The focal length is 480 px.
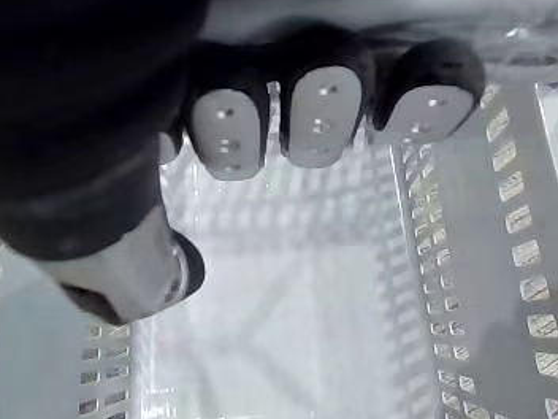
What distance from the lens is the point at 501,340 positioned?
0.688 ft

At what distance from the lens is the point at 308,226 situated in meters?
0.349

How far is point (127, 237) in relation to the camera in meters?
0.077

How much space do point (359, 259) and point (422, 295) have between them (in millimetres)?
46

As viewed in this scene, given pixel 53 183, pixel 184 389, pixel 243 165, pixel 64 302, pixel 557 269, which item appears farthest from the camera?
pixel 184 389

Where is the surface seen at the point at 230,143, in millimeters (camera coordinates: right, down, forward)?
(-10, -13, 94)

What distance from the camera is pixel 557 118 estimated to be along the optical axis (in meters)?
0.163

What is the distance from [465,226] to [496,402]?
0.251ft

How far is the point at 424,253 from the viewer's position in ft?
1.058

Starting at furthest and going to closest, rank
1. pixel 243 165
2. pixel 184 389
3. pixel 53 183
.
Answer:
pixel 184 389 > pixel 243 165 > pixel 53 183

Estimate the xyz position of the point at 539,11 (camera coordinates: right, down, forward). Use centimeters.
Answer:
(4.2, -3.2, 8.2)

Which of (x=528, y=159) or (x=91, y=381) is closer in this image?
(x=528, y=159)

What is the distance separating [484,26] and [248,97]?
0.135ft

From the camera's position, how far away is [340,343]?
32.7 cm

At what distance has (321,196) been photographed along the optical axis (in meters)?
0.356

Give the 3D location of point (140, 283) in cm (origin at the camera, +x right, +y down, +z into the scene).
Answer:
(-2.6, 1.4, 8.8)

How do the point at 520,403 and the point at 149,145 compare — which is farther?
the point at 520,403

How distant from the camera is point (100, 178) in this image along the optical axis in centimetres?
6.5

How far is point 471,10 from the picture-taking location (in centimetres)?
8.1

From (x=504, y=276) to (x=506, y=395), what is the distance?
52mm

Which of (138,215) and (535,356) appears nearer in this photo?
(138,215)

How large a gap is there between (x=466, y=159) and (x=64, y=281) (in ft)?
0.605

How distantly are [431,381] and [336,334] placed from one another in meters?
0.064
